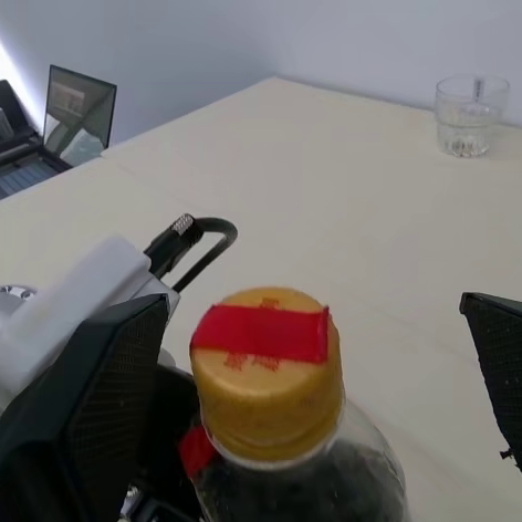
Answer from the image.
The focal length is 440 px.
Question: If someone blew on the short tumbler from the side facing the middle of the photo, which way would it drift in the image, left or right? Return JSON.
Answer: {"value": "right"}

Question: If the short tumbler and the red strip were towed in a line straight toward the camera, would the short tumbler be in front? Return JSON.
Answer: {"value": "no"}

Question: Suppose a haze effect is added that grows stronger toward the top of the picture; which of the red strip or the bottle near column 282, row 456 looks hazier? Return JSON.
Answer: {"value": "the red strip"}

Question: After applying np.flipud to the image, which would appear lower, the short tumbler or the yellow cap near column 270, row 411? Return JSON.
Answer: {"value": "the short tumbler"}

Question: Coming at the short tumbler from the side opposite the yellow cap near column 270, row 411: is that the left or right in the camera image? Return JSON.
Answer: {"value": "right"}

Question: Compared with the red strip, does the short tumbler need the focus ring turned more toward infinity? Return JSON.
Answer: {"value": "yes"}

